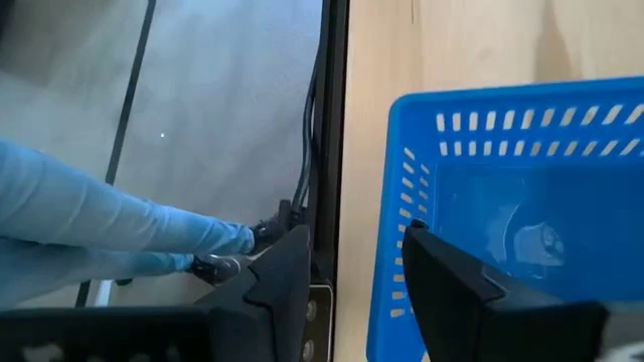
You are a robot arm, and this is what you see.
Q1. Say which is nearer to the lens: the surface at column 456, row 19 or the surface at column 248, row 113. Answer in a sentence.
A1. The surface at column 456, row 19 is closest.

